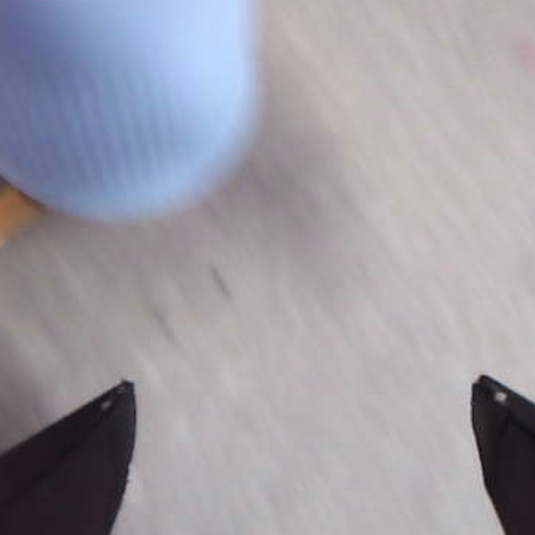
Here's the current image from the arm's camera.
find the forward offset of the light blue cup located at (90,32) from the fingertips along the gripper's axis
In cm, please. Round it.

About 1 centimetre.

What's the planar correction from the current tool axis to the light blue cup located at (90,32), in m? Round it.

Shift 0.04 metres to the left and 0.07 metres up.

